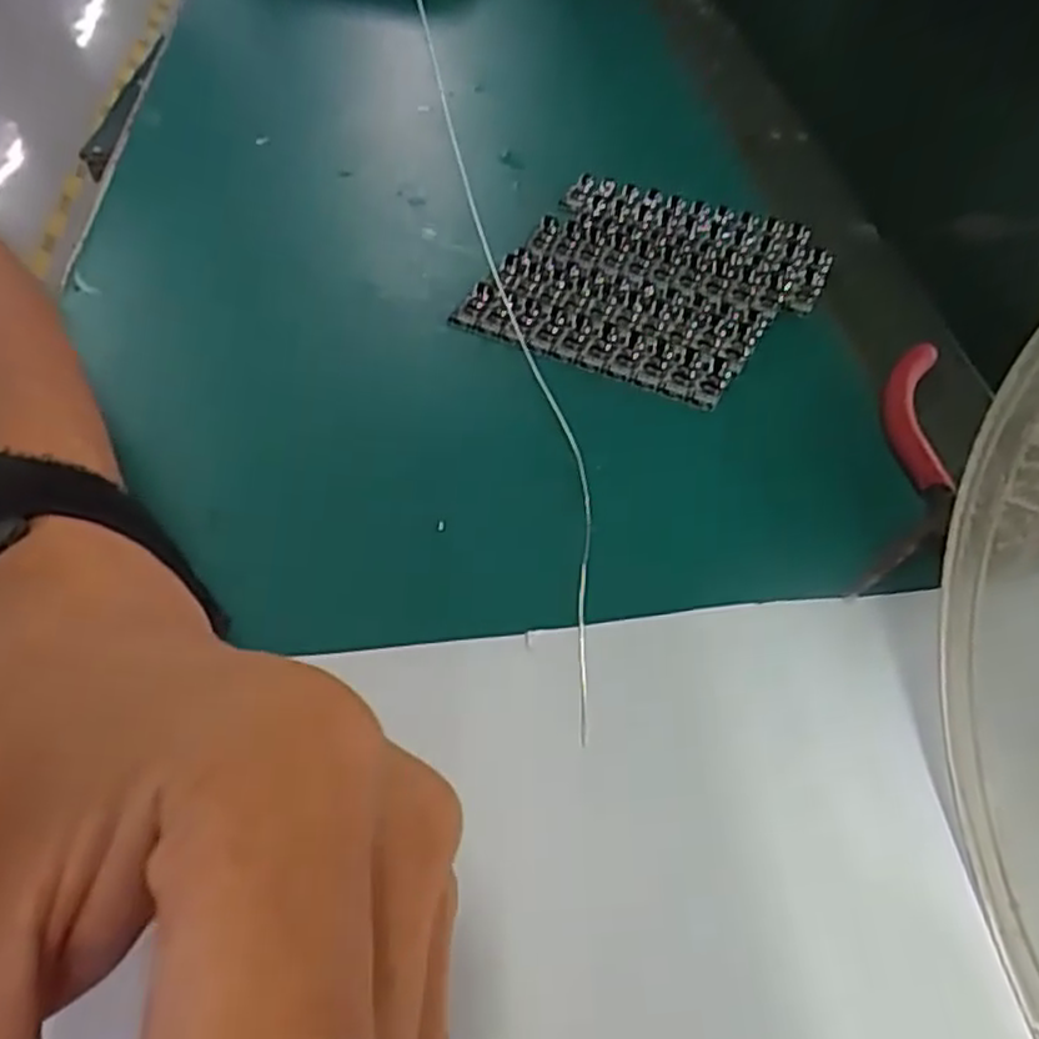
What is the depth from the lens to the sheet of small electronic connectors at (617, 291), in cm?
35.0
